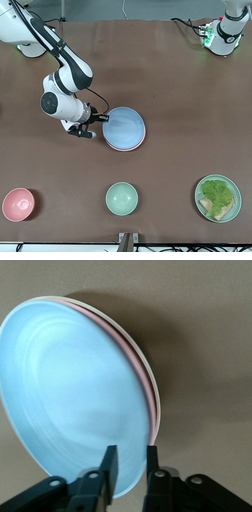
How far do the arm's fingertips sit from the beige plate at (155, 390)?

5.6 cm

If the hand keeps moving straight where it points, how far until the fingertips are level with the pink plate at (143, 382)?

1.1 cm

What move in the plane normal to the approach direction makes the tool tip face the pink plate at (143, 382) head-on?

right 0.9 cm, up 5.7 cm

